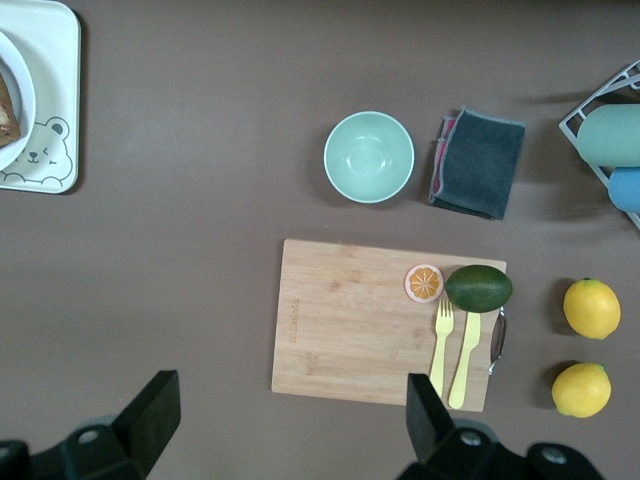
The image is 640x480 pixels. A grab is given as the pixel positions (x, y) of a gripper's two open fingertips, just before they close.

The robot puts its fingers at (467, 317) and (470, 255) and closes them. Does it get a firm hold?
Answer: Yes

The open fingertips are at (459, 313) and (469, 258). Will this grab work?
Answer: Yes

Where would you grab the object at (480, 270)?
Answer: [[475, 257], [475, 315]]

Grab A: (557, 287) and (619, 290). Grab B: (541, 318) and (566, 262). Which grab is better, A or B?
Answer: A

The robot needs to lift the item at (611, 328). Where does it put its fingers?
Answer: [[574, 334], [605, 281]]

